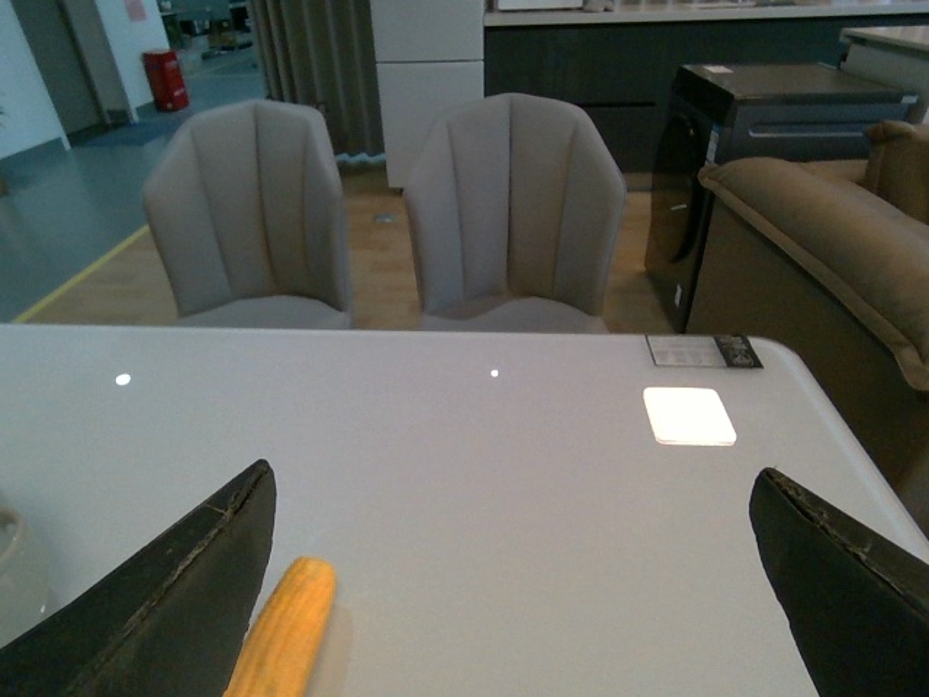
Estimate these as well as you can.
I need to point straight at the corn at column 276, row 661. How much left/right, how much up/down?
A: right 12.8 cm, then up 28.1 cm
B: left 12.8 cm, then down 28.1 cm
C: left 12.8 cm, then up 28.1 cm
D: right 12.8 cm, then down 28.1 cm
B
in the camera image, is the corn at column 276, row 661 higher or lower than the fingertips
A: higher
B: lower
B
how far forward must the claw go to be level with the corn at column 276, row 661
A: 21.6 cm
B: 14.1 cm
B
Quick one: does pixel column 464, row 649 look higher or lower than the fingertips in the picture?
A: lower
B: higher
A
